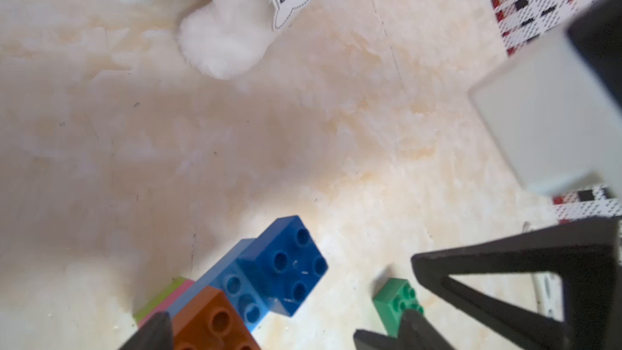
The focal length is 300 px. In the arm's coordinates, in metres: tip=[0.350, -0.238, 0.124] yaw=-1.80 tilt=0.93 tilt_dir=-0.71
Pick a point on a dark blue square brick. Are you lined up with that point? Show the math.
Dark blue square brick: at (284, 264)
Spot straight below the gripper: (242, 313)
Error right in the picture ≈ 0.017 m
Error up in the picture ≈ 0.017 m
Picture right, in the arm's axes = (cos(yaw), sin(yaw)) = (cos(-1.80), sin(-1.80)) = (-0.227, -0.974)
Picture up, in the arm's axes = (-sin(yaw), cos(yaw)) = (0.974, -0.227)
Move = error right × picture right + error up × picture up = 0.017 × (-0.227, -0.974) + 0.017 × (0.974, -0.227) = (0.013, -0.020) m
Goal = tip + move = (0.350, -0.238) + (0.013, -0.020) = (0.363, -0.258) m
Length of the move = √(0.013² + (-0.020)²) = 0.024 m
Lined up (within 0.02 m)? 0.024 ≥ 0.02, so no
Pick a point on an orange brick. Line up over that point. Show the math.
Orange brick: at (216, 349)
Spot straight below the gripper: (242, 313)
Error right in the picture ≈ -0.010 m
Error up in the picture ≈ -0.011 m
Picture right, in the arm's axes = (cos(yaw), sin(yaw)) = (cos(-1.80), sin(-1.80)) = (-0.227, -0.974)
Picture up, in the arm's axes = (-sin(yaw), cos(yaw)) = (0.974, -0.227)
Move = error right × picture right + error up × picture up = -0.010 × (-0.227, -0.974) + (-0.011) × (0.974, -0.227) = (-0.008, 0.012) m
Goal = tip + move = (0.350, -0.238) + (-0.008, 0.012) = (0.342, -0.226) m
Length of the move = √((-0.008)² + 0.012²) = 0.014 m
Lined up to begin with (within 0.02 m)? 0.014 < 0.02, so yes
